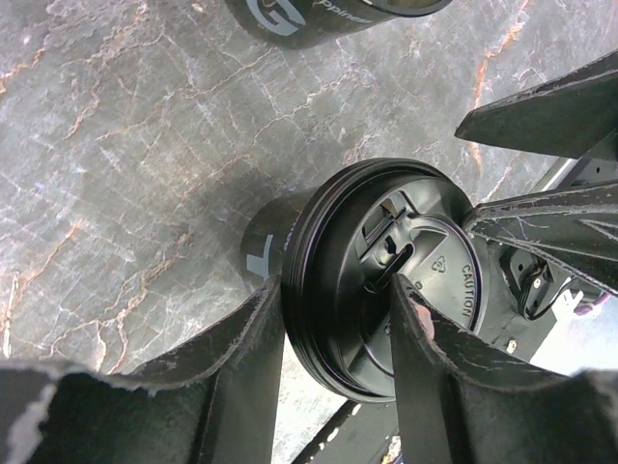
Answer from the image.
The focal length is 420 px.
the black cup near (294, 23) left/right of gripper ... Left.
fingertips to the black cup near (294, 23) along approach axis ... 0.097 metres.
